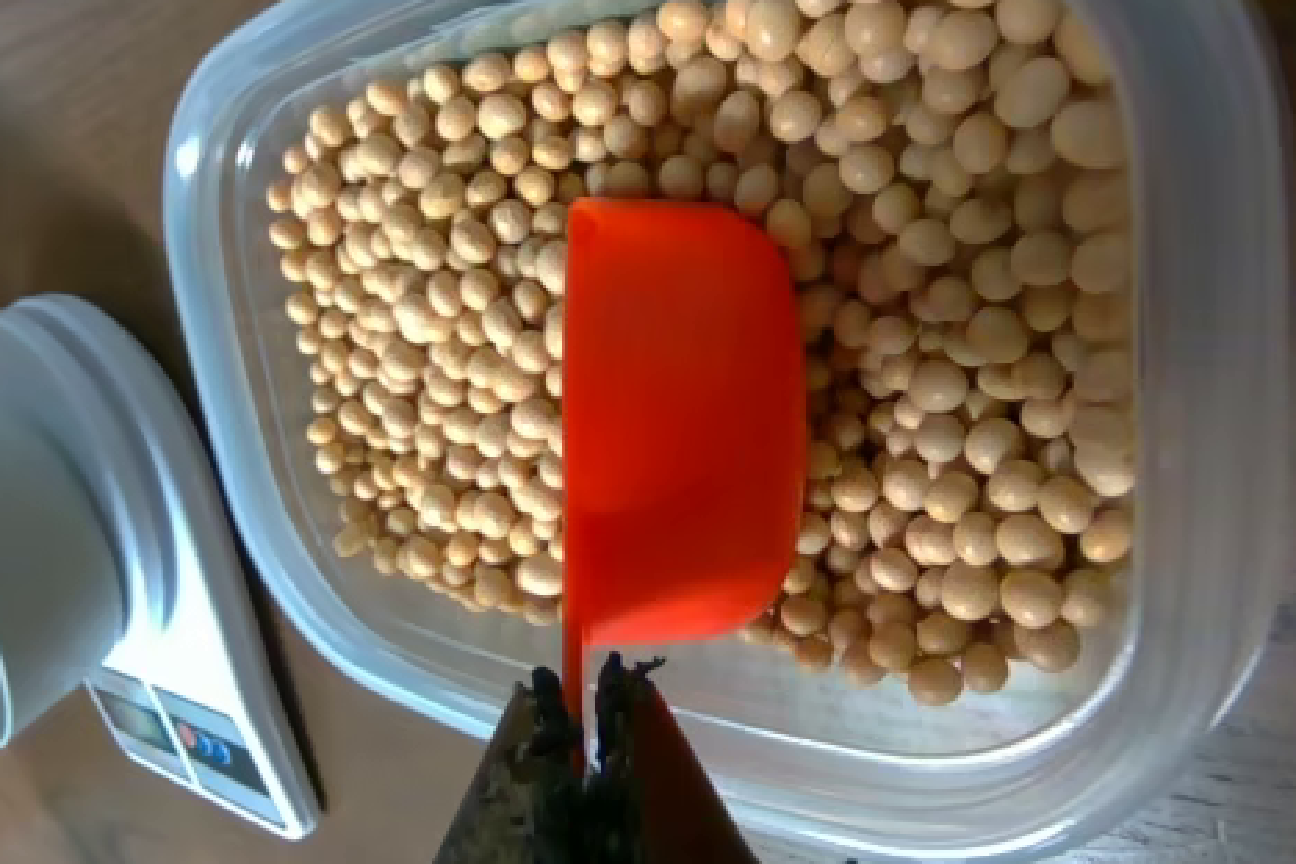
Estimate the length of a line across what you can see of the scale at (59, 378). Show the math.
True size: about 22.3 cm
Edges: (21, 303), (268, 829)
Size in pixels = sqrt((268 - 21)^2 + (829 - 303)^2) = 581 px
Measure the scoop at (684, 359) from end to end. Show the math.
True size: about 5.4 cm
Edges: (684, 203), (684, 641)
Size in pixels = 641 - 203 = 438 px
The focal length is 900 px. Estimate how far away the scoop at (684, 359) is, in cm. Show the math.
Depth = focal length * true size / size in pixels = 900 * 5.4 / 438 = 11.1 cm
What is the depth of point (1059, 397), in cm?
10.1
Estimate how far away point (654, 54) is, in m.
0.118
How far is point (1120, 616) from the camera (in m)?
0.096
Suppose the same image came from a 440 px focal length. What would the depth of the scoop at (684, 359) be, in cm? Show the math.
Depth = focal length * true size / size in pixels = 440 * 5.4 / 438 = 5.4 cm
